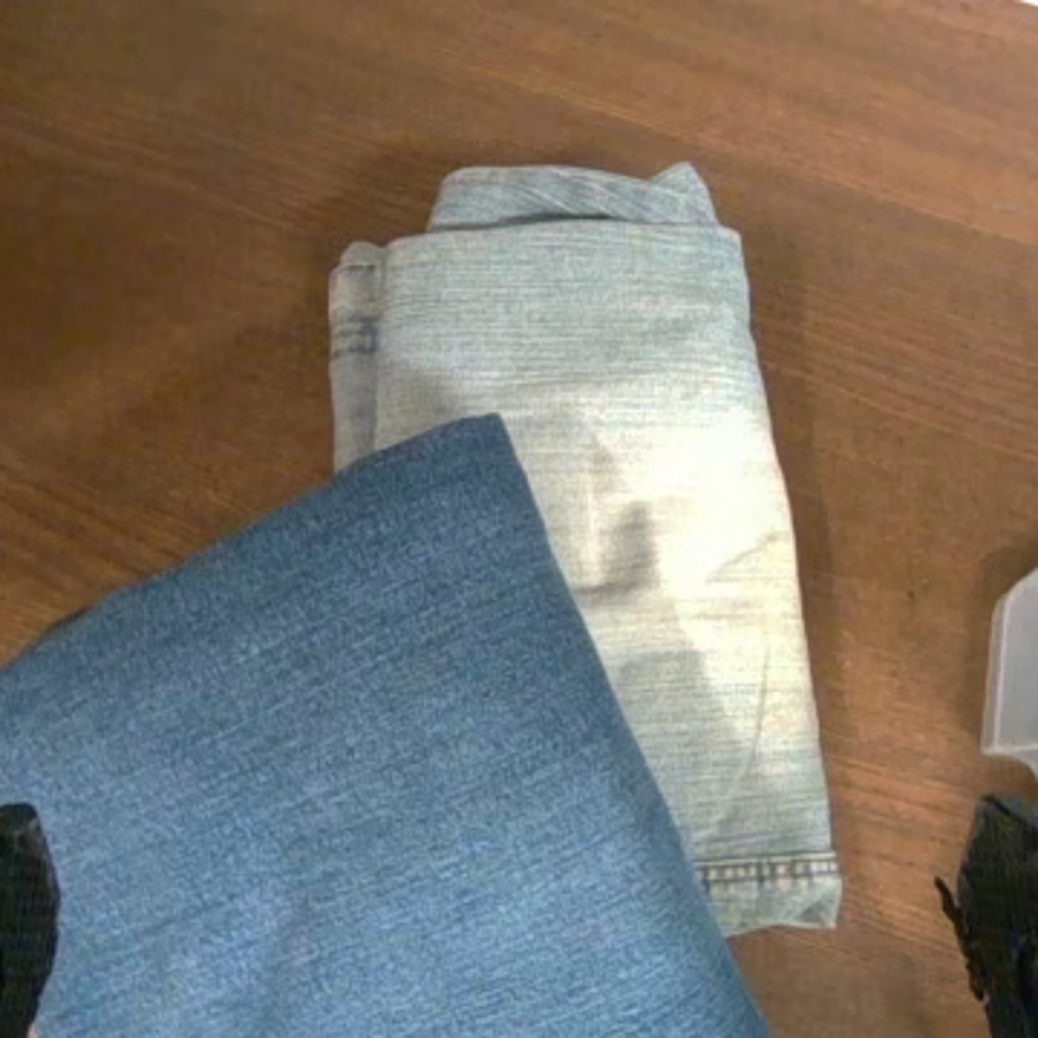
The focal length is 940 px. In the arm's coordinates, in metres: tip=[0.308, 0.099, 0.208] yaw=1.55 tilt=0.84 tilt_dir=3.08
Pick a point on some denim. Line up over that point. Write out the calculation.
Denim: at (312, 745)
Going straight down, the gripper lands at: (481, 882)
Gap right in the picture ≈ -0.043 m
Gap up in the picture ≈ 0.031 m
Picture right, in the arm's axes = (cos(yaw), sin(yaw)) = (cos(1.55), sin(1.55)) = (0.021, 1.000)
Picture up, in the arm's axes = (-sin(yaw), cos(yaw)) = (-1.000, 0.021)
Move = gap right · picture right + gap up · picture up = -0.043 · (0.021, 1.000) + 0.031 · (-1.000, 0.021) = (-0.032, -0.042) m
Target = tip + move = (0.308, 0.099) + (-0.032, -0.042) = (0.276, 0.057) m
Distance to move = √((-0.032)² + (-0.042)²) = 0.053 m
Lined up before moving (within 0.02 m)? 0.053 ≥ 0.02, so no
